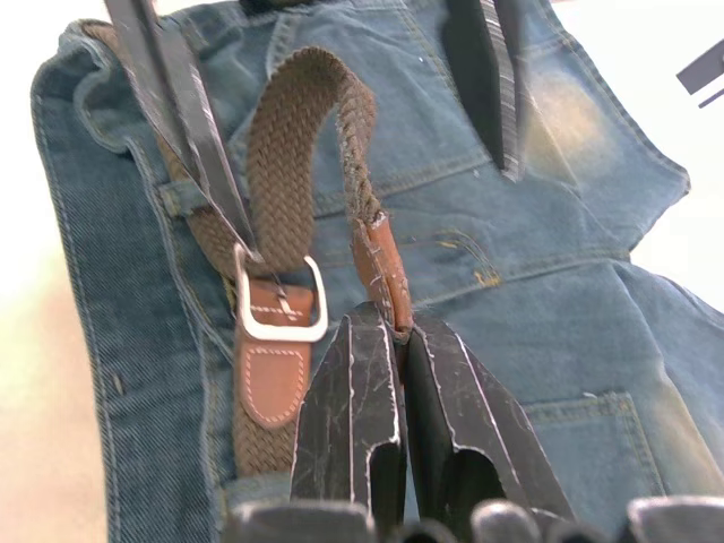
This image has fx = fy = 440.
| distance from camera to point (529, 233) | 29.8 cm |
| point (263, 507) camera range | 4.9 cm |
| point (694, 380) distance from viewpoint | 29.3 cm |
| depth reading for point (242, 401) | 15.0 cm |
| true distance point (372, 310) to point (147, 343) | 12.4 cm |
| closer one (point (147, 343), point (451, 369)) | point (451, 369) |
| point (372, 310) z distance from camera | 8.7 cm |
